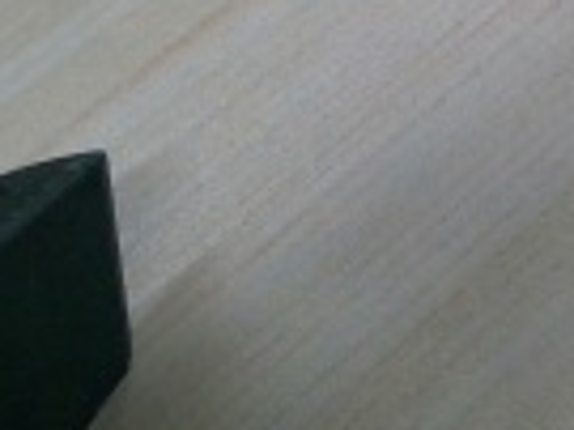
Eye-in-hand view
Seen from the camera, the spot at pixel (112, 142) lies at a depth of 0.119 m.
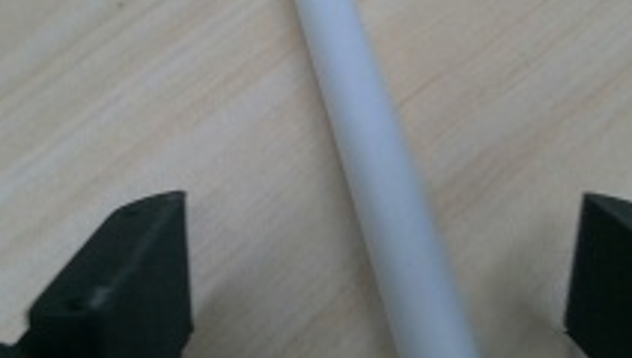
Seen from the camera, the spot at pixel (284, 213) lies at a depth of 0.122 m.
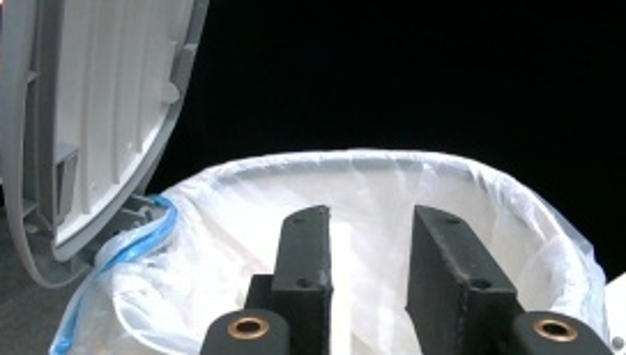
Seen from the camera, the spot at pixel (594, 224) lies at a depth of 1.237 m.
